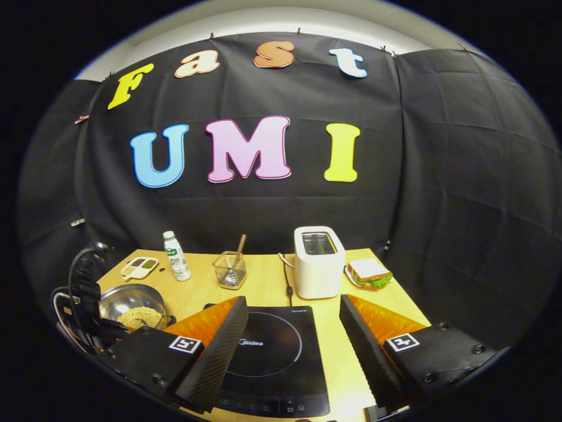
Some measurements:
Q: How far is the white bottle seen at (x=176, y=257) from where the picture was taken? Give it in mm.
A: 538 millimeters
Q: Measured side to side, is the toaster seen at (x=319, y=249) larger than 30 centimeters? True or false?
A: false
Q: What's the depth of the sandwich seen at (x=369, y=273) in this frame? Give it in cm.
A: 51.6 centimeters
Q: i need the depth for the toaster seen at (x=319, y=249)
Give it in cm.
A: 49.3 centimeters
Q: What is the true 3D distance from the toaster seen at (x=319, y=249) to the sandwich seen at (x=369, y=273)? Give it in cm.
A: 18.8 centimeters
